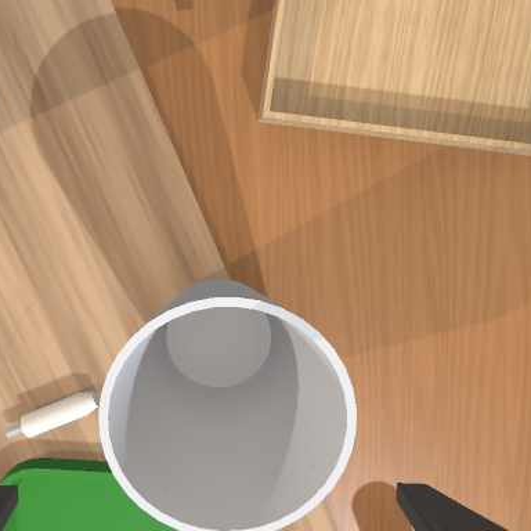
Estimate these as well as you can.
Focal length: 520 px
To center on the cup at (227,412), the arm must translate right.
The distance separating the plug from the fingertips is 6 in.
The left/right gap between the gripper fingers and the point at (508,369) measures 6 in to the right.
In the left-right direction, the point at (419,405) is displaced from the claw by 4 in to the right.
